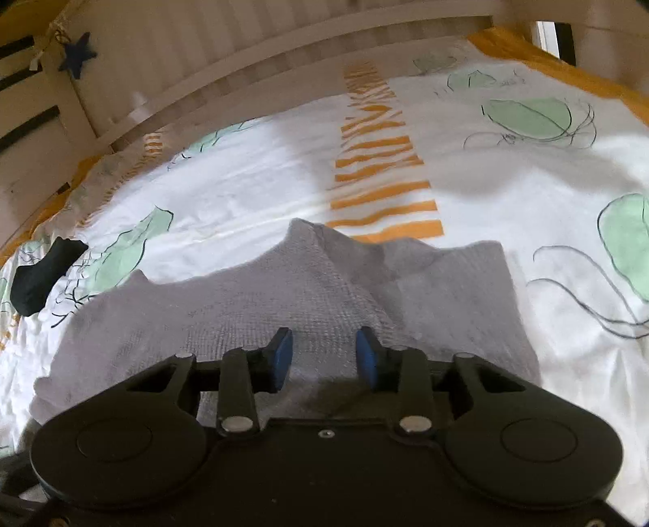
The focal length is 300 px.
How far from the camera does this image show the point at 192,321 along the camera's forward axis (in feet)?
0.517

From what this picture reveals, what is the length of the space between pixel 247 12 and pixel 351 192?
99.2 cm

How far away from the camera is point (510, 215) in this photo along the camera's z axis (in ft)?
0.637

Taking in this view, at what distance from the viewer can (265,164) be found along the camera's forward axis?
17.64 inches

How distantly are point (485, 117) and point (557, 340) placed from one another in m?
0.321

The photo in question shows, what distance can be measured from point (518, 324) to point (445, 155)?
217 millimetres

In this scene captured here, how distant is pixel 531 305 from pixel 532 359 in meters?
0.046

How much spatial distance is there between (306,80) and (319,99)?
0.303 metres

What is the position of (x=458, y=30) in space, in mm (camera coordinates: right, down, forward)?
(431, -789, 708)

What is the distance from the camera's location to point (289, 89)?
0.815m

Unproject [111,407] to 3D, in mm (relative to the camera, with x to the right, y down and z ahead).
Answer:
(-51, 33, 51)

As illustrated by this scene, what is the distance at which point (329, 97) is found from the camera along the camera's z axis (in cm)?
62.9

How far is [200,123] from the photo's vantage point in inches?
37.89

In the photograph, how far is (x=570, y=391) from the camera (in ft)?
0.315

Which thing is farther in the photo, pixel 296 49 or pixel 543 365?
pixel 296 49

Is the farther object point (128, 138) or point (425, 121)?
point (128, 138)

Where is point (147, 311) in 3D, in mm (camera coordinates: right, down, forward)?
(-124, 31, 178)

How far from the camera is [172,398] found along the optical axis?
0.202 feet

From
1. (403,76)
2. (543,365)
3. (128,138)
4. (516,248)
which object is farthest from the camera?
(128,138)

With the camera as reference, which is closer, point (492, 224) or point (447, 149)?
point (492, 224)

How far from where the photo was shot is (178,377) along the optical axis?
0.241 ft

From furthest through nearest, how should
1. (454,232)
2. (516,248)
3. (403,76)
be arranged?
(403,76), (454,232), (516,248)
